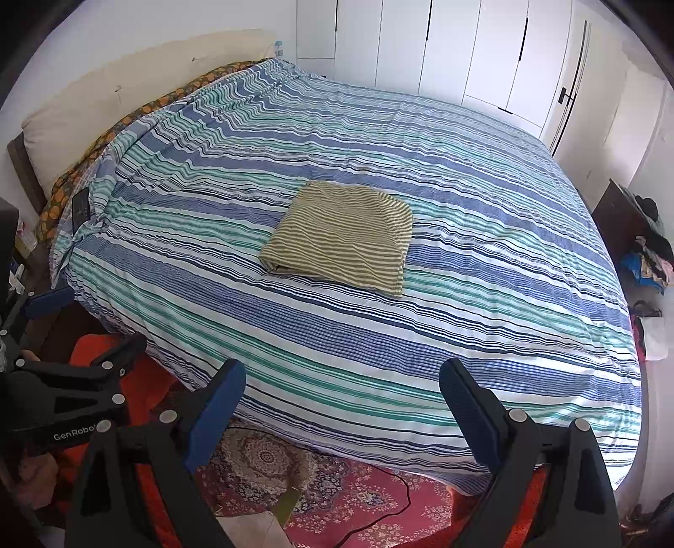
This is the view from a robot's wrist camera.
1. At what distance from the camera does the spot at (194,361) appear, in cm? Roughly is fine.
about 33 centimetres
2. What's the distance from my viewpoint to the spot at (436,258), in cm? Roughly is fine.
about 44 centimetres
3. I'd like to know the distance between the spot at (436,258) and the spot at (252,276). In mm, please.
about 320 millimetres
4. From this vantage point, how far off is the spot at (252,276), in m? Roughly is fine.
about 0.40 metres
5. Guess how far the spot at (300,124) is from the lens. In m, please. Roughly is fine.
about 0.82 metres
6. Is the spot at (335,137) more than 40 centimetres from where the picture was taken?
yes
